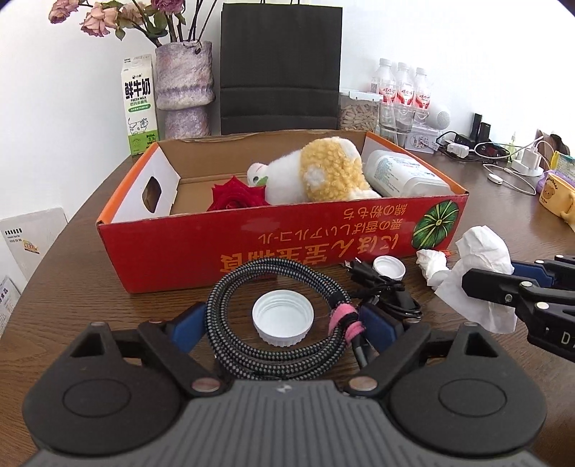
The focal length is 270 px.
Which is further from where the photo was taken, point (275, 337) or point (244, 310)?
point (244, 310)

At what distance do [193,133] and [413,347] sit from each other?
0.585 m

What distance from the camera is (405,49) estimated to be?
0.552 m

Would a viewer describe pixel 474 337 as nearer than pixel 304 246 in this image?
Yes

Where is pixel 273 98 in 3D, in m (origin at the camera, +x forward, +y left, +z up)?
(0.512, 0.026, 0.299)

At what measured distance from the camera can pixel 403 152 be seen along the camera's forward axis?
1.046 feet

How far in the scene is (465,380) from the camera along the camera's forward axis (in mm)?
51

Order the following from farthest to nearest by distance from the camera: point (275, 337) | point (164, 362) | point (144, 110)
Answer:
point (144, 110)
point (275, 337)
point (164, 362)

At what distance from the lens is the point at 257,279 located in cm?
22.3

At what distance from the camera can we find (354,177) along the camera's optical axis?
225 millimetres

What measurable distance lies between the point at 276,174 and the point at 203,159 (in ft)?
0.577

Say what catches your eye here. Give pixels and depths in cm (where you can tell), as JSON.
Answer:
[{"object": "black cable", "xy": [385, 291]}, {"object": "large white cap", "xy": [283, 318], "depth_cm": 17.6}, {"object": "vase", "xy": [183, 83], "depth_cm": 44.8}, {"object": "red cardboard box", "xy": [280, 230], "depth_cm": 19.3}, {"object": "plush toy", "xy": [323, 172], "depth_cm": 22.4}, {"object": "small white cap", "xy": [388, 268], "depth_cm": 22.5}]

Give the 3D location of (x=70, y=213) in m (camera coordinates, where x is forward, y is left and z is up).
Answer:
(0.673, 0.707, 0.090)

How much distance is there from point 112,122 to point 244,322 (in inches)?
26.79

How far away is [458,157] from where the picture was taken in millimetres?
587

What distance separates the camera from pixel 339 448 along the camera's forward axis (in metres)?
0.039

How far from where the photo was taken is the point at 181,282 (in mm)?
203

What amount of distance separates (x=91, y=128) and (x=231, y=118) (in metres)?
0.427
